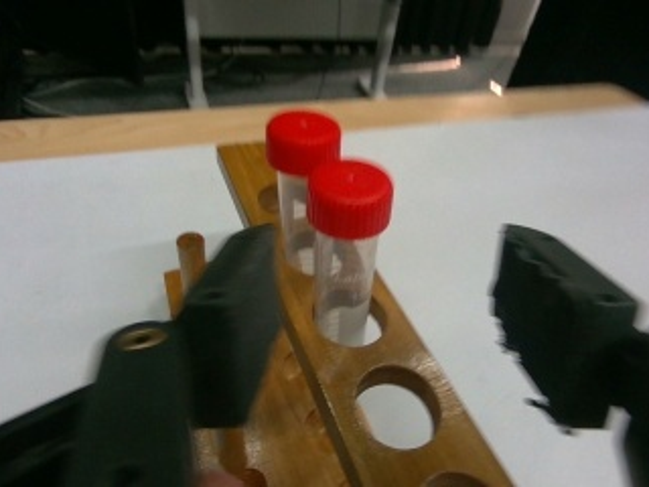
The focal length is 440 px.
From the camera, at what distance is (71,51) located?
1.575m

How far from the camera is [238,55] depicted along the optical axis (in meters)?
2.056

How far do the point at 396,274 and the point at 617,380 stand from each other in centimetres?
19.8

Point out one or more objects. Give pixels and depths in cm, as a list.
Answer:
- wooden tube rack (343, 386): 11.6 cm

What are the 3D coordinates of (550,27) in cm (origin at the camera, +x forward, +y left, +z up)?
(131.8, -69.9, 66.8)

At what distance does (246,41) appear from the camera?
2.046 m

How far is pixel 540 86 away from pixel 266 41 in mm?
1259

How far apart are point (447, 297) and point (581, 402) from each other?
189 millimetres

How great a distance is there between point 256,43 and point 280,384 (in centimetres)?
214.6

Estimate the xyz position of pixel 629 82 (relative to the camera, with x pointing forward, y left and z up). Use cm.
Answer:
(111.3, -80.5, 42.6)

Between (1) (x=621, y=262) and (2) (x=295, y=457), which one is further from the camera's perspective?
(1) (x=621, y=262)

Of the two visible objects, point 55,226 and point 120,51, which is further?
point 120,51

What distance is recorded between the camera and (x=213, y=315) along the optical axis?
0.071 metres

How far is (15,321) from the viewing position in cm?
21.7

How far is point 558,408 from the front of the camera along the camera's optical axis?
7.6cm

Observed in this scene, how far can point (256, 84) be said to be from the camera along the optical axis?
187.4 centimetres

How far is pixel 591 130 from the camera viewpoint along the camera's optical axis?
0.463 m

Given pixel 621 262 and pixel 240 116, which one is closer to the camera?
pixel 621 262
